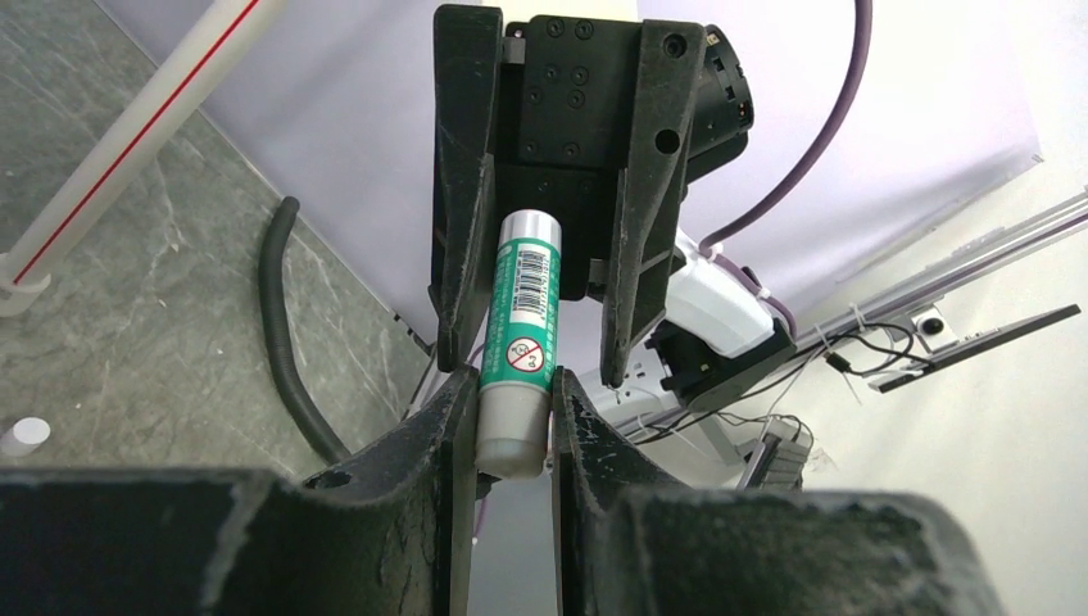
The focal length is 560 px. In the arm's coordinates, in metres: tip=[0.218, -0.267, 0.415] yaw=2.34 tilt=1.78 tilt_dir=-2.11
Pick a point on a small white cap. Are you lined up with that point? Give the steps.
Small white cap: at (28, 433)
Going straight down, the gripper lands at: (519, 376)
Offset right in the image: about -0.086 m
Offset up in the image: about 0.151 m, after correcting for the viewing angle (in raw pixels, the point is below the landing spot)
Image right, in the arm's axes = (cos(yaw), sin(yaw)) = (cos(2.34), sin(2.34)) = (-0.696, 0.718)
Image up, in the arm's axes = (-sin(yaw), cos(yaw)) = (-0.718, -0.696)
Move = offset right * image right + offset up * image up = -0.086 * (-0.696, 0.718) + 0.151 * (-0.718, -0.696) = (-0.049, -0.167) m
New position = tip + move = (0.218, -0.267) + (-0.049, -0.167) = (0.169, -0.434) m
Length of the move = sqrt((-0.049)^2 + (-0.167)^2) = 0.174 m
Lined up (within 0.02 m)? 0.174 >= 0.02, so no
